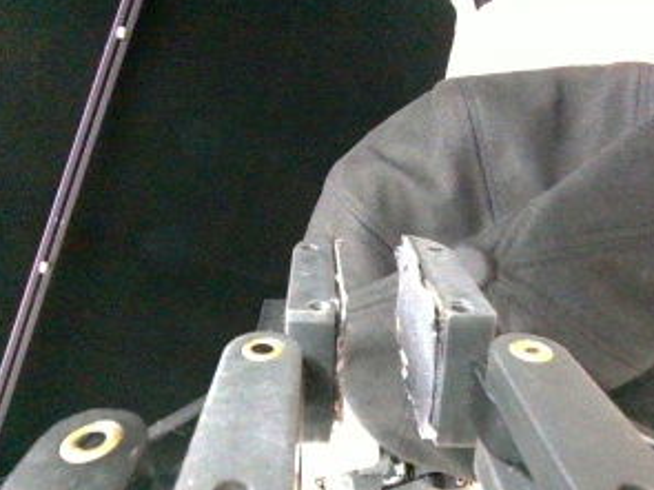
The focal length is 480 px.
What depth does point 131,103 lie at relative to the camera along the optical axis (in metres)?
1.069

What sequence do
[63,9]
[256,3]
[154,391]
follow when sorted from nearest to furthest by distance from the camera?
[63,9] → [256,3] → [154,391]

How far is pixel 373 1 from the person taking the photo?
119.6cm

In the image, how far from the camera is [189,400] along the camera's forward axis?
4.206 ft

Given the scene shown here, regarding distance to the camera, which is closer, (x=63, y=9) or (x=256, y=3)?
(x=63, y=9)

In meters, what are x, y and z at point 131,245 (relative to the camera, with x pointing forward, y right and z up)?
(1.139, -0.462, 0.000)

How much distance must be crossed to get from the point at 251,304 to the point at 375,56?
721mm

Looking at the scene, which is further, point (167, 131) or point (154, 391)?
point (154, 391)

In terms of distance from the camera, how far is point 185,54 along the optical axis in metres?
1.084

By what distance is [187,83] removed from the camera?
1100 mm

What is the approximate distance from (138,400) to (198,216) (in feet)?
1.654

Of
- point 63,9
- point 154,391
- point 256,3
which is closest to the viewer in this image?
point 63,9

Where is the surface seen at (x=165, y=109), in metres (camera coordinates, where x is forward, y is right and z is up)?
(1.097, -0.370, 0.309)

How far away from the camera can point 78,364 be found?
1163 millimetres

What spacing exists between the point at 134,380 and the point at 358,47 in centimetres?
101.5

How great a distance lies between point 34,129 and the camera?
1.002 m

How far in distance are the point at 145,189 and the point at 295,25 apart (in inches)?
20.87

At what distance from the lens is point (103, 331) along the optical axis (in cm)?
116.4

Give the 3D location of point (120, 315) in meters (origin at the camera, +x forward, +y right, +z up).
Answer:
(1.169, -0.502, -0.173)

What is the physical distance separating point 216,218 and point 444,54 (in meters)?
0.747

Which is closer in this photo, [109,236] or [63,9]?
[63,9]

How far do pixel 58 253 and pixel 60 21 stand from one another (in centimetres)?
49.5

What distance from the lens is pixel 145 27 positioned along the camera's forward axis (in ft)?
3.423
